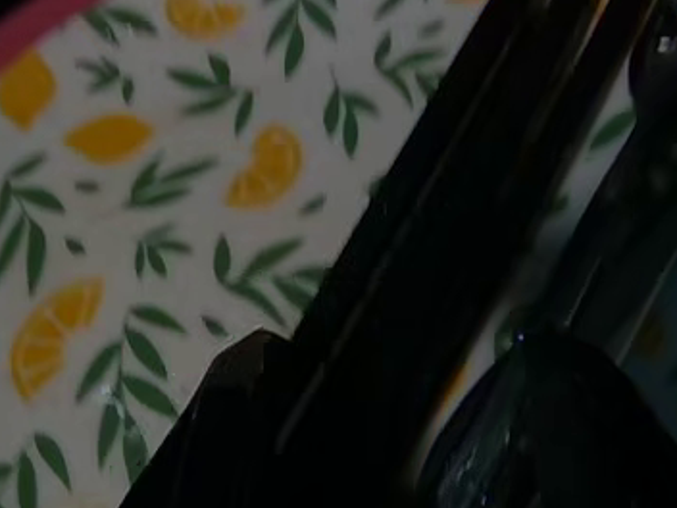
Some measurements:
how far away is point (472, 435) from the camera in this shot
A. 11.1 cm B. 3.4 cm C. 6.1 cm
A. 11.1 cm
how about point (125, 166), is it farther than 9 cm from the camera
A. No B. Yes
B. Yes
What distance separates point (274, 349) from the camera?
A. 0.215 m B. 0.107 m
B. 0.107 m
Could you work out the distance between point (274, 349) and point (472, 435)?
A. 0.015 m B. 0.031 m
B. 0.031 m
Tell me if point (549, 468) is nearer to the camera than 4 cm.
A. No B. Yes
A. No
